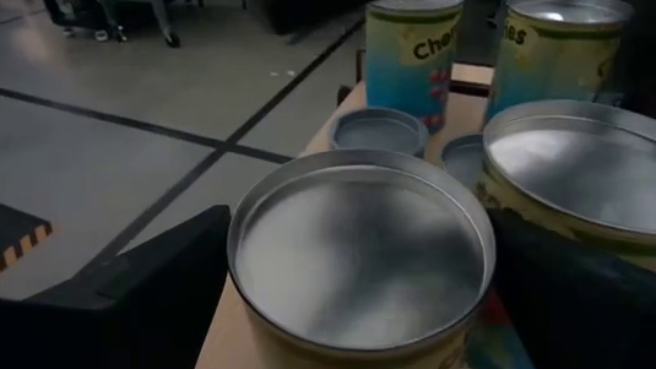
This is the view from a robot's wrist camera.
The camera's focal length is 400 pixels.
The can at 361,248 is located 0.009 m from the end effector's fingertips.
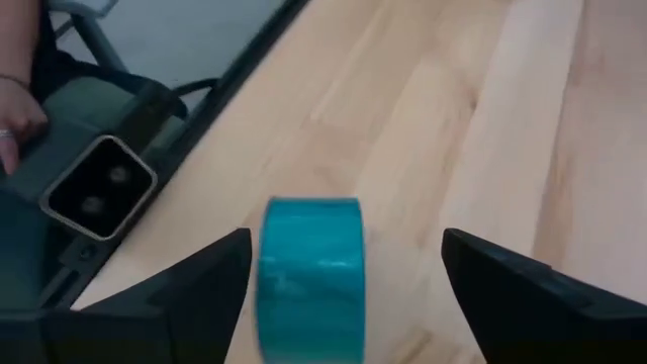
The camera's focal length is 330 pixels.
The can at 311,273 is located 0.018 m from the end effector's fingertips.
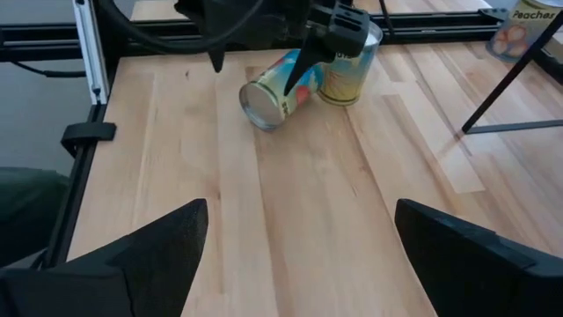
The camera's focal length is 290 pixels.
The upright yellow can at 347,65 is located 0.301 m from the end effector's fingertips.
